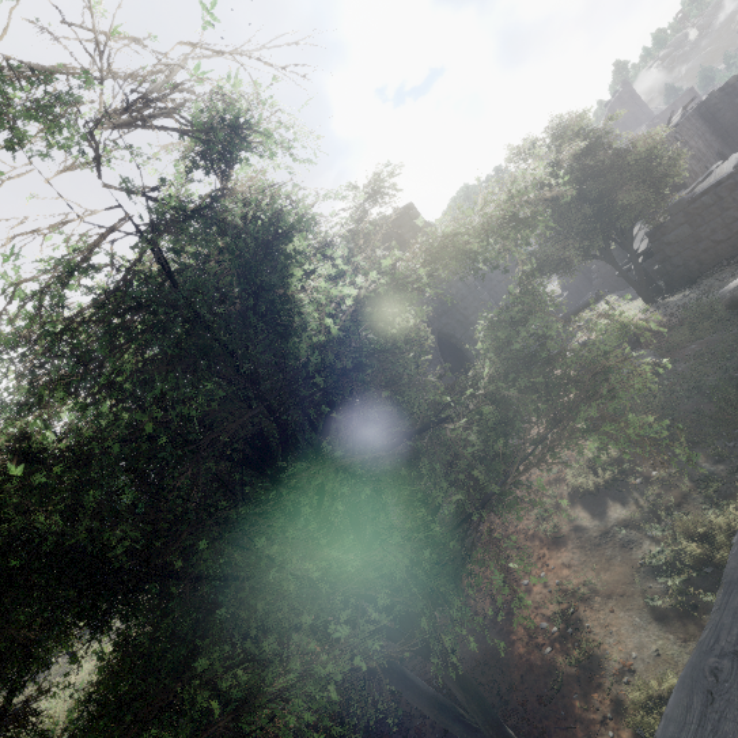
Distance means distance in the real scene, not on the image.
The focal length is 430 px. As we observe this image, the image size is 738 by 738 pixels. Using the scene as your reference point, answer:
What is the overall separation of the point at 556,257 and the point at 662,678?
12.6 m

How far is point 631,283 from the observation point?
1560 cm

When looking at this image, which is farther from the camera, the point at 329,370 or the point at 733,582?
the point at 329,370

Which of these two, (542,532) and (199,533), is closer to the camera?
(199,533)

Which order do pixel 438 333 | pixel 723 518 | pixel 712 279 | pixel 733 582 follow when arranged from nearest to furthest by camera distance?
pixel 733 582, pixel 723 518, pixel 712 279, pixel 438 333

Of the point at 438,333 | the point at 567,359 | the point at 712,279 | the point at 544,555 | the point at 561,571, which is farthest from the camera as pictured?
the point at 438,333

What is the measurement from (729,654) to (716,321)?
39.8ft

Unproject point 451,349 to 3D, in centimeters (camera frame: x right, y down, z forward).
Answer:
(479, -112, 2480)

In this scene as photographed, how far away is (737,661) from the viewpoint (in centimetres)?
201

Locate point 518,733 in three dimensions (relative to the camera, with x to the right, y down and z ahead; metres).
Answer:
(1.86, 4.50, 5.39)

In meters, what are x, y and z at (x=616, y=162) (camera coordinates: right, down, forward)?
(8.36, -6.98, 14.31)

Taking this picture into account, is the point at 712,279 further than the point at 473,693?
Yes

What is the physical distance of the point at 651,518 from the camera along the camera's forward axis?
684 centimetres

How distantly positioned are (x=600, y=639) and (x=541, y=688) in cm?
101

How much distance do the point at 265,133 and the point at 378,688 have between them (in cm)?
801

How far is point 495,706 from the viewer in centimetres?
581

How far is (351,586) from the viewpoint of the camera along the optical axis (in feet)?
12.1

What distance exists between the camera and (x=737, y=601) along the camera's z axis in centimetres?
225

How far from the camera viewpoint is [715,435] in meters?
7.68

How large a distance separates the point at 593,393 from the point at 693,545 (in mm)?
4631

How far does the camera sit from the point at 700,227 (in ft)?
46.8

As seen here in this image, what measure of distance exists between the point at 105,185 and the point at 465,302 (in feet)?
65.2

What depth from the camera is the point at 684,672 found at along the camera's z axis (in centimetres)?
214
